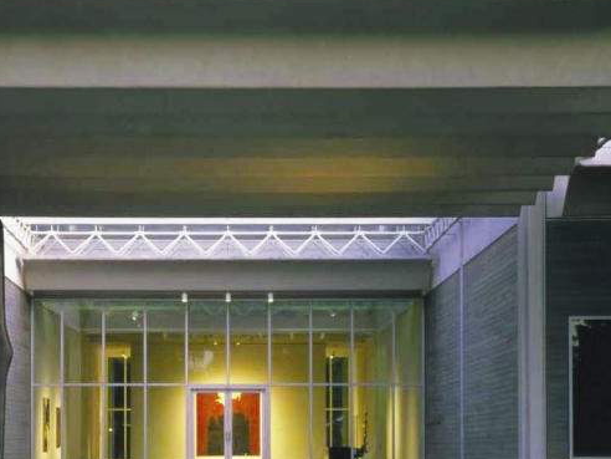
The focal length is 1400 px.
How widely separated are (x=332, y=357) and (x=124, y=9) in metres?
21.5

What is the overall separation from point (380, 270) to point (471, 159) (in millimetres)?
12911

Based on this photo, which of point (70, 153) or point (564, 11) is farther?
point (70, 153)

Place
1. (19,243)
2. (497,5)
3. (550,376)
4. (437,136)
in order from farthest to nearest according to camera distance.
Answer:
(19,243) > (550,376) > (437,136) > (497,5)

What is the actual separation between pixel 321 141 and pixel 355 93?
3.11 meters

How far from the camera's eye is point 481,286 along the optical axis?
94.0 ft

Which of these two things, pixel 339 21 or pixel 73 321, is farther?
pixel 73 321

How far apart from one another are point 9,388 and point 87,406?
557 centimetres

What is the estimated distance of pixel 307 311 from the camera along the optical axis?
3666cm

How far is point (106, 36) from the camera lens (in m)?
16.9

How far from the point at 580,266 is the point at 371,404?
13.1 meters

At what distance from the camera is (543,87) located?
17271 millimetres

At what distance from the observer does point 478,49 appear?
17.2 m

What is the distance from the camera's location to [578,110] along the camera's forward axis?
18249 millimetres

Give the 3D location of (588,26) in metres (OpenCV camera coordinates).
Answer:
(3.41, -2.45, 17.17)

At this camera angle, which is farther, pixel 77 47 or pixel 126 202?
pixel 126 202

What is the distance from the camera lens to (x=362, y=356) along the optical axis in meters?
37.2

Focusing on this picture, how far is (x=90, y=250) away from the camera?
33819mm

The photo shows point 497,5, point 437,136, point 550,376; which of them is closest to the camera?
point 497,5

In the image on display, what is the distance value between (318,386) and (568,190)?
45.9 feet

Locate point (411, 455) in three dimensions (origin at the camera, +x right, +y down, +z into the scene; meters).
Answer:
(2.75, 5.88, 36.57)

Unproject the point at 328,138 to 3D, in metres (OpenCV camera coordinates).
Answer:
(0.32, -1.28, 19.87)

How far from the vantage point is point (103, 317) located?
3634cm
